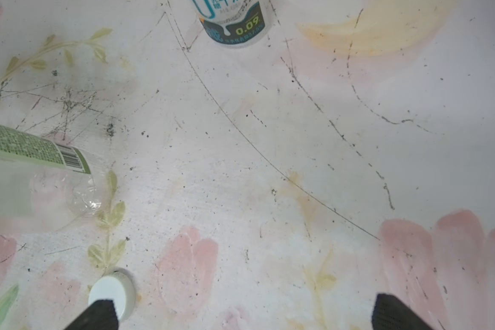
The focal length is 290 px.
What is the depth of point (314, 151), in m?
0.244
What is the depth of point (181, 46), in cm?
30.0
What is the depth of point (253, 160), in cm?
25.5
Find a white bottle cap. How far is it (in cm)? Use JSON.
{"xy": [113, 287], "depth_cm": 25.0}
